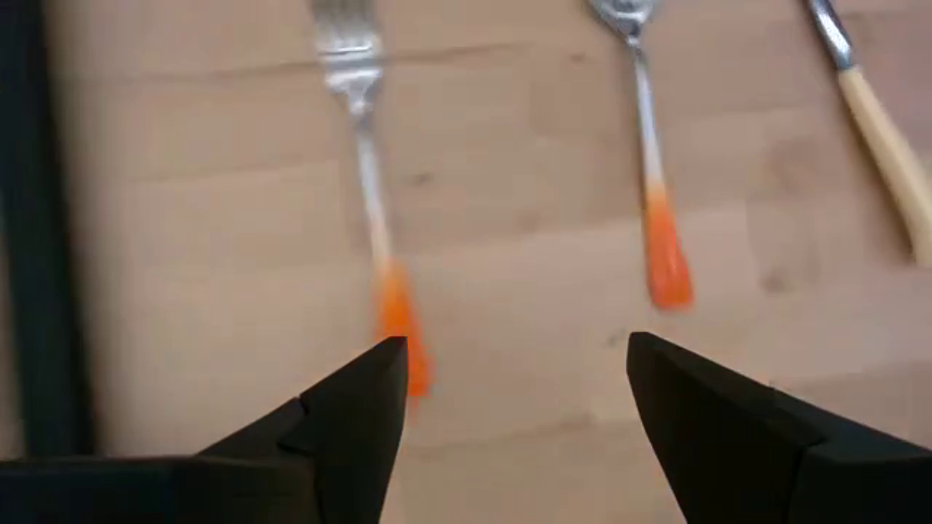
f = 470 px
Input: Should the camera pan right to bring the spoon near (648, 162) to the centre of the shot? Answer in JSON.
Output: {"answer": "yes"}
Input: If you subtract the horizontal image position of the knife near (874, 117) from that of the spoon near (648, 162), measured from the left edge, is the result positive? Answer in JSON.
Output: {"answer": "no"}
Input: Would moving the gripper leftward in the image take it from the knife near (874, 117) toward the fork near (372, 219)? Answer in JSON.
Output: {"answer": "yes"}
Input: If I crop the image to keep only what lies right of the gripper, will the fork near (372, 219) still be in the crop? Answer in JSON.
Output: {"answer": "no"}
